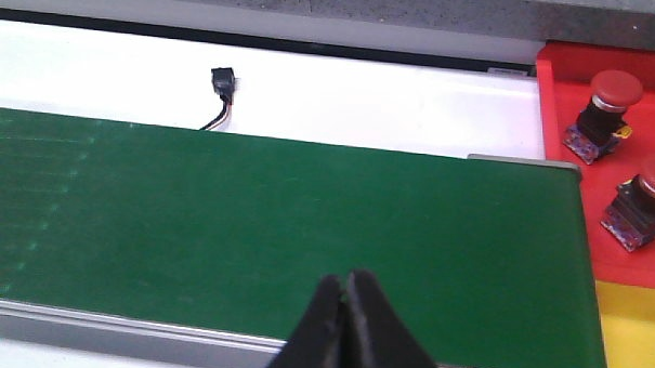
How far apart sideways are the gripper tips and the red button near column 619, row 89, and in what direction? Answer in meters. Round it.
0.20 meters to the right
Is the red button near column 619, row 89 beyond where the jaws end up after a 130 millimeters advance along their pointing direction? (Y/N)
Y
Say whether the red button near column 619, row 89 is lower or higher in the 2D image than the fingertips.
higher
